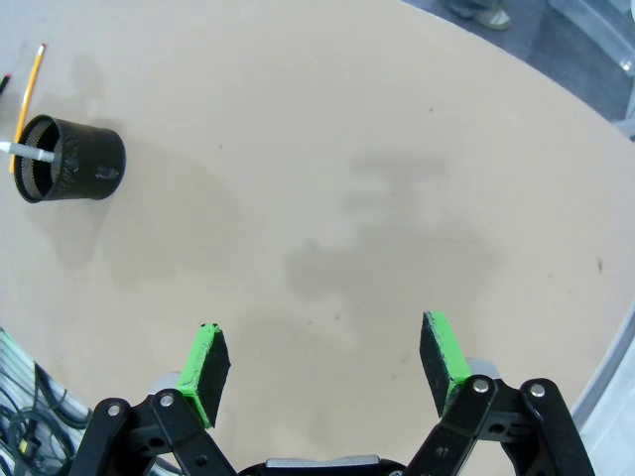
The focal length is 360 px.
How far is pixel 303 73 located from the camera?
1.017 ft

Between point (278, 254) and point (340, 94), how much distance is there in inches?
6.23

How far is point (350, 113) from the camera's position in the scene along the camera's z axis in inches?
12.19

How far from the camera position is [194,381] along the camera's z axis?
0.337ft

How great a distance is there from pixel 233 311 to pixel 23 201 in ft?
1.11

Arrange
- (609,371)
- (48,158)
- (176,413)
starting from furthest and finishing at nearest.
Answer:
1. (609,371)
2. (48,158)
3. (176,413)

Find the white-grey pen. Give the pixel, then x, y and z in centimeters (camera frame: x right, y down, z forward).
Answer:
(26, 152), at (-27.0, -8.6, 24.7)

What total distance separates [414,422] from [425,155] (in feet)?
0.88

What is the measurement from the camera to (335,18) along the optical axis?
29.9 cm

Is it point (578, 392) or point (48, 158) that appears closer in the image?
point (48, 158)

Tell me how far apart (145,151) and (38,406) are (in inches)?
26.53

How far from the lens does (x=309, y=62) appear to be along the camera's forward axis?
0.31 meters

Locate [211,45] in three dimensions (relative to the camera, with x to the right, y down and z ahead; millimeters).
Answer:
(-108, -203, 316)

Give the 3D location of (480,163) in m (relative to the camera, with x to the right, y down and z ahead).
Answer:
(0.148, -0.075, 0.301)

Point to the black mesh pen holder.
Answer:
[73, 158]

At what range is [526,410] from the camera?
8.1cm

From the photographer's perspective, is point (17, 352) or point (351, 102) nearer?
point (351, 102)

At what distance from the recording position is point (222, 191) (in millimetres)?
332

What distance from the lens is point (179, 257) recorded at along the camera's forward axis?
345 millimetres
